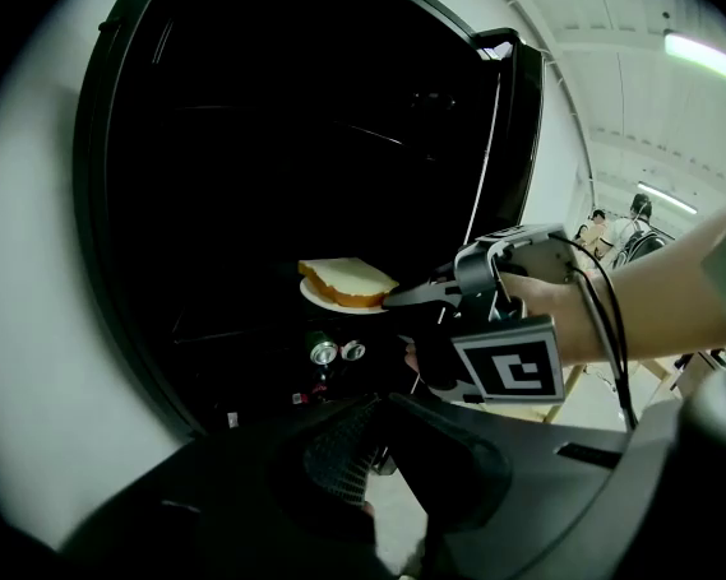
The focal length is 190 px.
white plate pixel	(343, 309)
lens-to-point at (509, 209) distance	17.6 centimeters
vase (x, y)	No vase in view
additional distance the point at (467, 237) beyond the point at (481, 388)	11.4 centimeters
